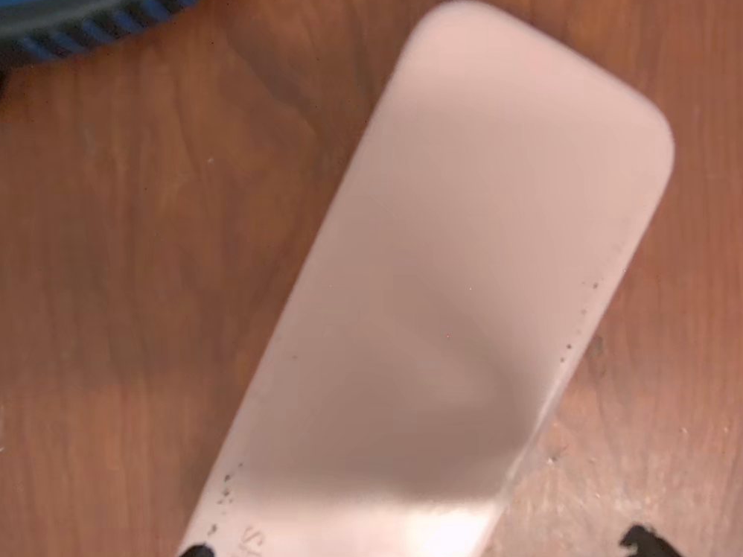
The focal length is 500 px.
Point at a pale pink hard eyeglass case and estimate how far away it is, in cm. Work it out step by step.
Pixel: (460, 317)
Edges: (286, 304), (542, 424)
Size in pixels = sqrt((542 - 286)^2 + (424 - 304)^2) = 283 px
True size ≈ 6.8 cm
Distance = focal length * true size / size in pixels = 500 * 6.8 / 283 = 12.0 cm
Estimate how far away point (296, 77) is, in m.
0.138
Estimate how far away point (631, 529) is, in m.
0.155
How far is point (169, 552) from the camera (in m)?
0.154
